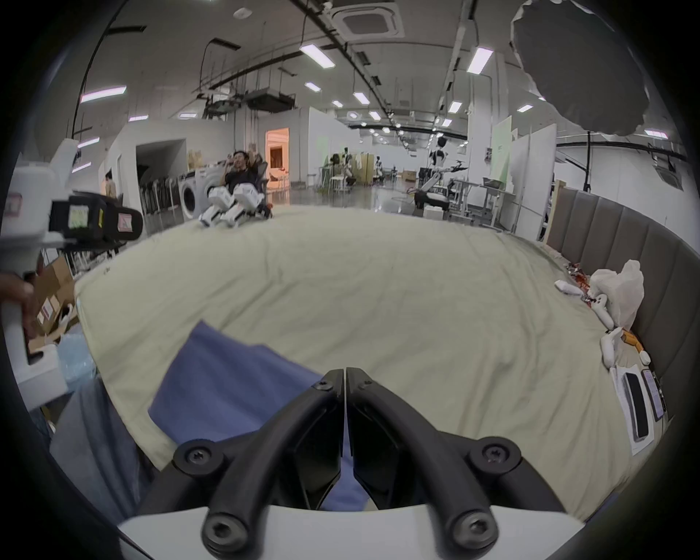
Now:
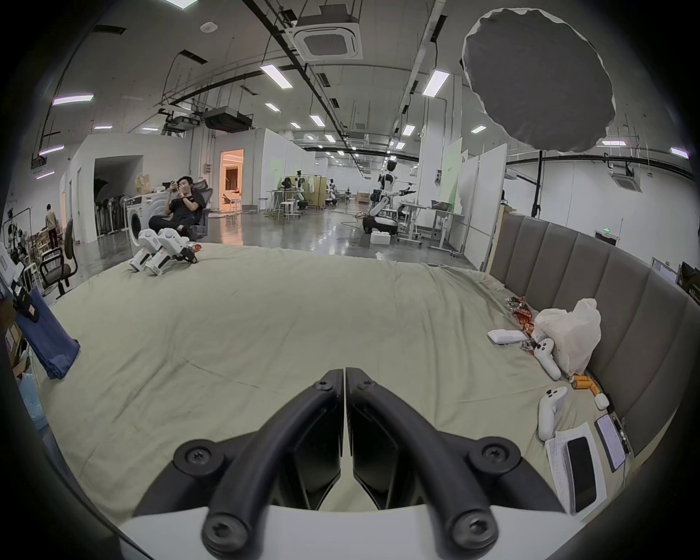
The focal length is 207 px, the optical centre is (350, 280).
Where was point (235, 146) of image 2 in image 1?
[279, 125]
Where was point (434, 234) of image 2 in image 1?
[484, 214]
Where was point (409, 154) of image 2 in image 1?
[456, 132]
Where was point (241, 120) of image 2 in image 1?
[284, 100]
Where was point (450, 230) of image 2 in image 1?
[501, 209]
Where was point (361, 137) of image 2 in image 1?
[406, 114]
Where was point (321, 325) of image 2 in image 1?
[420, 260]
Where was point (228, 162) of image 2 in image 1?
[272, 141]
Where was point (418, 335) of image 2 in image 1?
[501, 275]
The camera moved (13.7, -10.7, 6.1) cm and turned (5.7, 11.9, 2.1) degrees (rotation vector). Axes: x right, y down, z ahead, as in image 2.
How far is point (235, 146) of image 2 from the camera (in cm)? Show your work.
In image 1: (279, 125)
Lens distortion: too large to triangulate
Depth by eye ≈ 533.5 cm
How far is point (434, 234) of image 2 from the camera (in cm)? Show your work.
In image 1: (484, 214)
Lens distortion: too large to triangulate
Depth by eye ≈ 450.4 cm
